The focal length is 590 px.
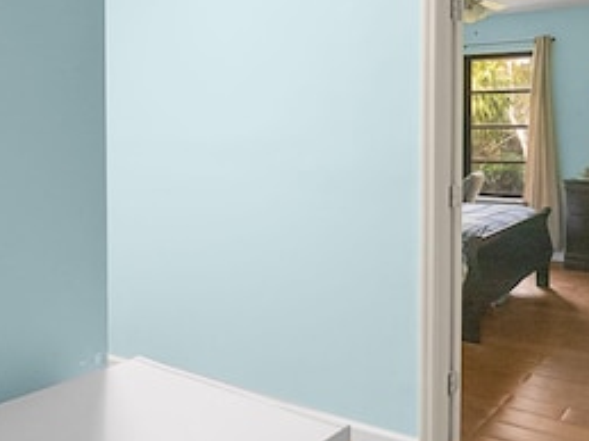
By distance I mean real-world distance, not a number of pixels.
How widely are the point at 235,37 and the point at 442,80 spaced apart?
1.12 meters

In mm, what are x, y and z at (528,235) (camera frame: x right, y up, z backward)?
(1924, -122, -4628)

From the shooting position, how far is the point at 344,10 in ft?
8.20

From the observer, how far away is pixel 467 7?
4353mm

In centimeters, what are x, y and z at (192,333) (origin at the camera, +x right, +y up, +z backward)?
(-47, -54, -334)

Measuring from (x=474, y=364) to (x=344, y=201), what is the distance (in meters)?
1.54

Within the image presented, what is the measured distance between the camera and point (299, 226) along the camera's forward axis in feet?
9.25

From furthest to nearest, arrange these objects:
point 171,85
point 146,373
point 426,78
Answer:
point 171,85
point 426,78
point 146,373

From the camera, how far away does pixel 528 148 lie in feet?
19.5

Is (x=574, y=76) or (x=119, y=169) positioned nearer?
(x=119, y=169)

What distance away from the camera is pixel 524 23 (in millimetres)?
5971

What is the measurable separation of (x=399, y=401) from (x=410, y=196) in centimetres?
87

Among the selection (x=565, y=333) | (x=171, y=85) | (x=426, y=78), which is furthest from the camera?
(x=565, y=333)

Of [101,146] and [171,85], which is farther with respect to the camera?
[171,85]

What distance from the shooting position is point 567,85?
5.77 m

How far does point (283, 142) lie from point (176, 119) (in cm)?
71

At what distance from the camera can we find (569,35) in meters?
5.65

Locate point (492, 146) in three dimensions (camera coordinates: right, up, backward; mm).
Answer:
(2299, 853, -6505)

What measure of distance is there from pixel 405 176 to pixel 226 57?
3.71 feet

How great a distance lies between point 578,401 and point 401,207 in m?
1.48

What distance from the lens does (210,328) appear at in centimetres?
325

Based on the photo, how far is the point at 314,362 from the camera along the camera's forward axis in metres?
2.86
